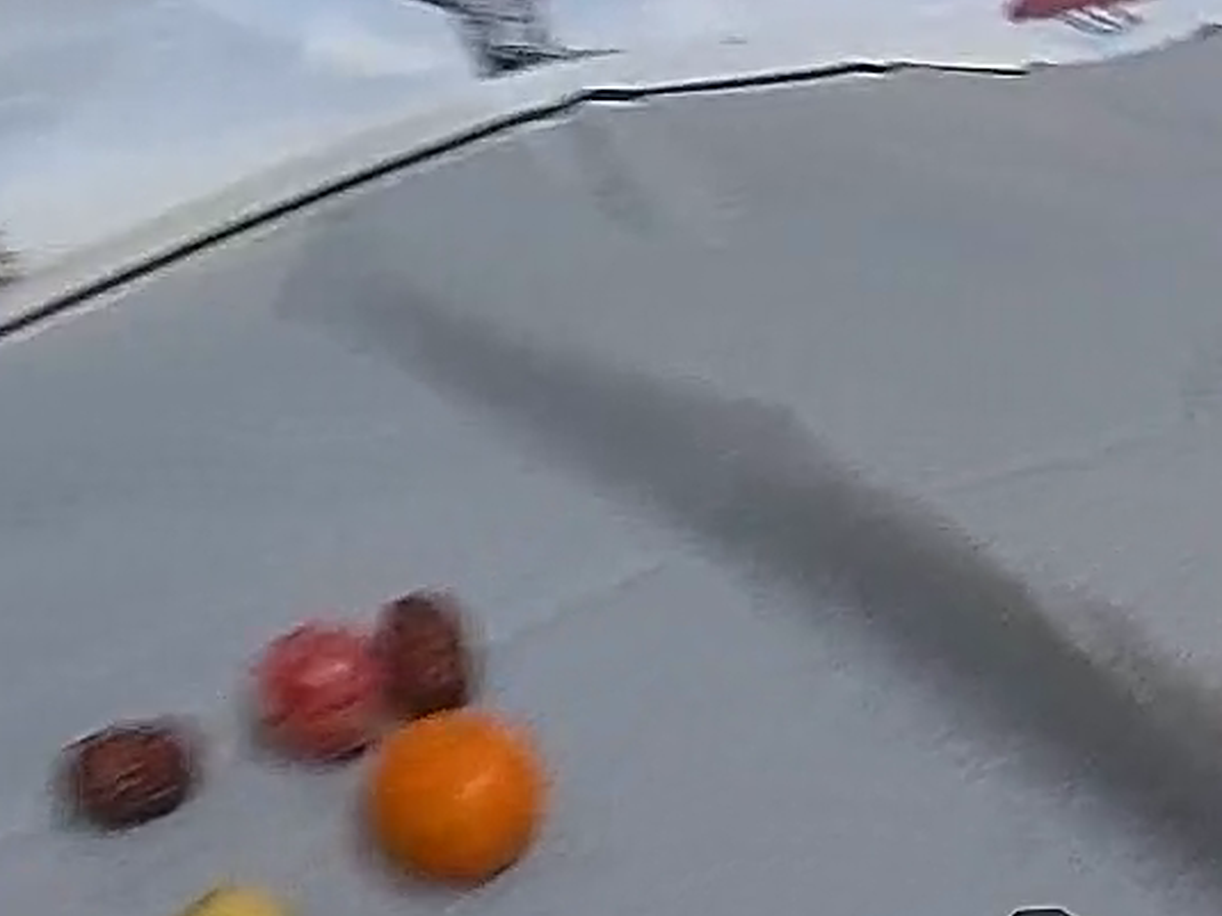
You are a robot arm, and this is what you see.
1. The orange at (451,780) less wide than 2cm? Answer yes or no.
no
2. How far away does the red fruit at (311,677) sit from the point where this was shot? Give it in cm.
37.8cm
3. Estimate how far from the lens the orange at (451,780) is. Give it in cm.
34.2cm
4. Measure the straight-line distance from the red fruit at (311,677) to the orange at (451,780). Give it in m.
0.050m
